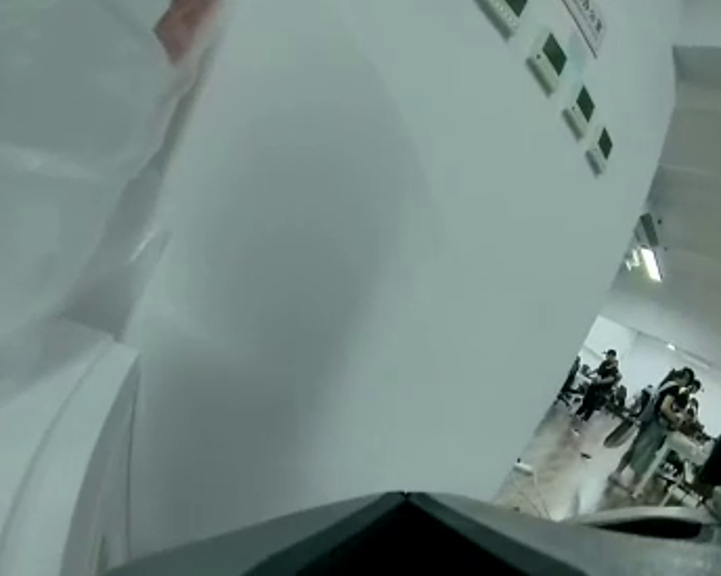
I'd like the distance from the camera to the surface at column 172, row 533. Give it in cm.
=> 36.0 cm.
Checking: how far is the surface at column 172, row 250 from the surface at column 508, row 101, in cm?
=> 48.7 cm.
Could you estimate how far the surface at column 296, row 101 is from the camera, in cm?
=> 31.2 cm.
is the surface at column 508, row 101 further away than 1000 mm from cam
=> No.
